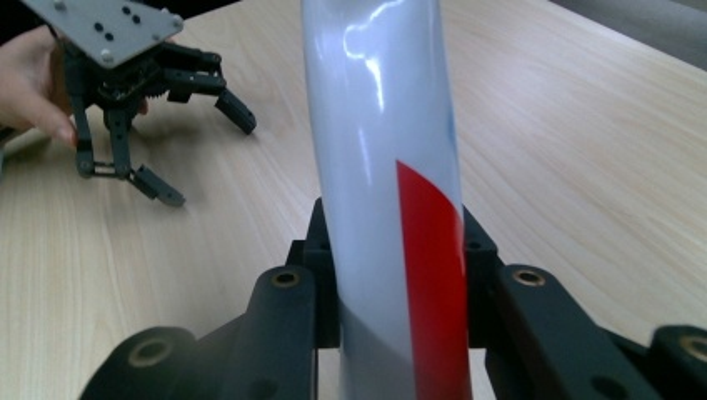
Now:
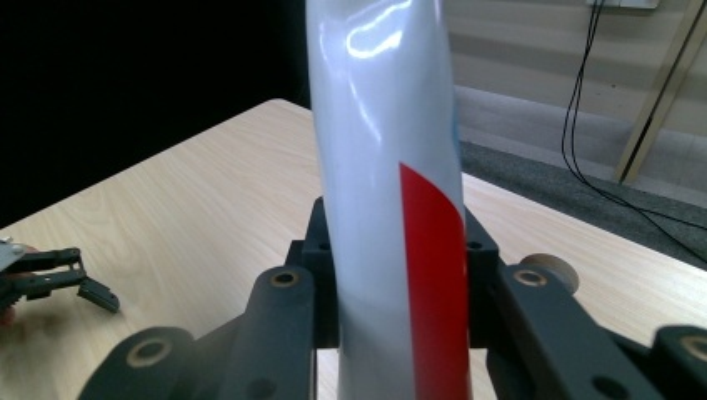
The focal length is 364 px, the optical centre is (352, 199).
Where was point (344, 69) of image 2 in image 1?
moved
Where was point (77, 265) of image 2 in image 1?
[217, 74]
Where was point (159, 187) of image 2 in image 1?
[285, 20]
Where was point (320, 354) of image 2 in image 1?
[478, 217]
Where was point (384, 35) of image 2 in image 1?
moved
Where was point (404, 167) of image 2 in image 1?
moved
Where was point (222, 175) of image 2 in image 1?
hidden
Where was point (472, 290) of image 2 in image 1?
on the gripper
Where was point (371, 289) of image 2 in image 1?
moved
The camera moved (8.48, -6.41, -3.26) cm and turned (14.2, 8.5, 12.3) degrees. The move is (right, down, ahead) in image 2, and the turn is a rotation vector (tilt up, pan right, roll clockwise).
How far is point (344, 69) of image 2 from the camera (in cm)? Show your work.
Same point in image 1: it moved, so can't triangulate
Depth ≈ 6.9 cm
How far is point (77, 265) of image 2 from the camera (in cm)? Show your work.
Same point in image 1: (217, 74)
Lens distortion: small
Without the rotation = (217, 74) rotated by (-14.2, -8.5, -12.3) degrees = (144, 201)
Disparity in x = 144 - 77 = 67 px
Pixels from centre = 144 - 352 = -208 px
Depth = (focal length × move right - pixels from centre × move ahead) / disparity = (364 × 8.48 - (-208) × (-3.26)) / 67 = (3086.72 - 678.08) / 67 = 2408.64 / 67 = 35.9 cm
